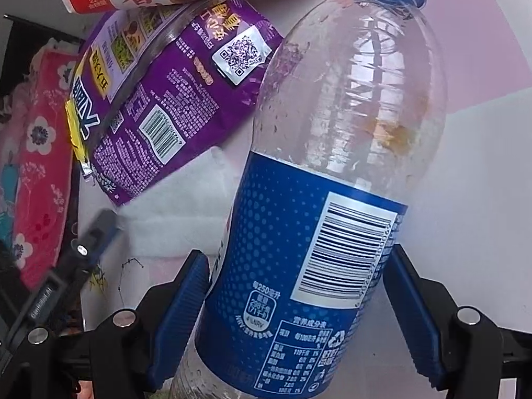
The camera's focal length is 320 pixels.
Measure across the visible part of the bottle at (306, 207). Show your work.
Actual size: about 4.6 cm
Endpoints: (239, 187), (395, 234)
Size in pixels = sqrt((395 - 239)^2 + (234 - 187)^2) = 163 px
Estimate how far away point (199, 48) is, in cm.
14.7
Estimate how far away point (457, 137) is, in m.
0.109
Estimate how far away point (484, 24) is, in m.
0.106
